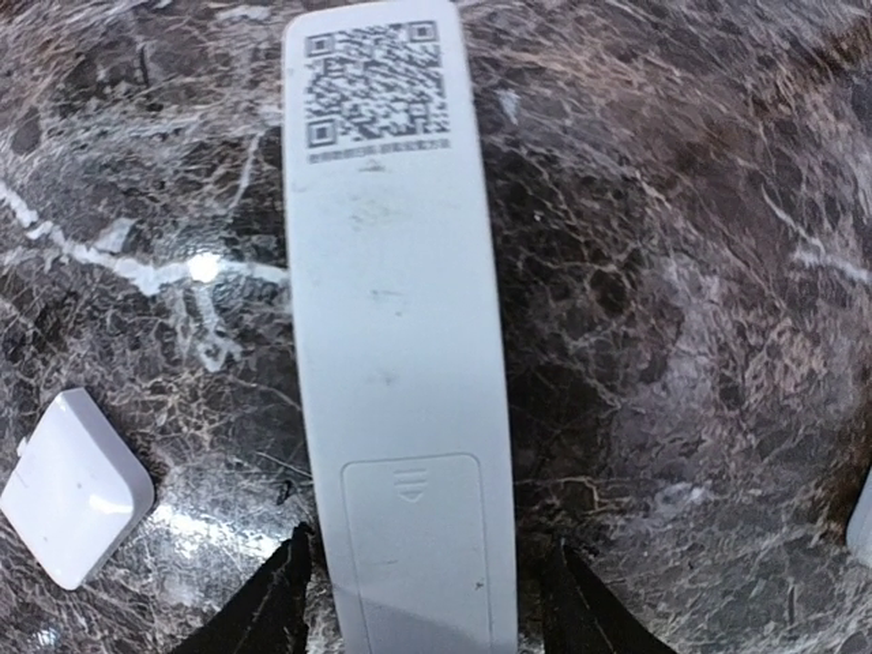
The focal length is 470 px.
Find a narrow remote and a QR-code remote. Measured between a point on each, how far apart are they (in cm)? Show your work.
Narrow remote: at (395, 300), depth ~ 7.6 cm
QR-code remote: at (374, 82), depth ~ 7.6 cm
Offset in the image plane ~ 4.0 cm
Depth offset = 7.6 - 7.6 = 0.0 cm
Total distance = sqrt(offset in the image plane**2 + depth offset**2) = sqrt(4.0**2 + 0.0**2) = 4.0 cm
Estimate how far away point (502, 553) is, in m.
0.076
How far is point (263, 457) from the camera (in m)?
0.099
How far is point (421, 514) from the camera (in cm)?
7.7
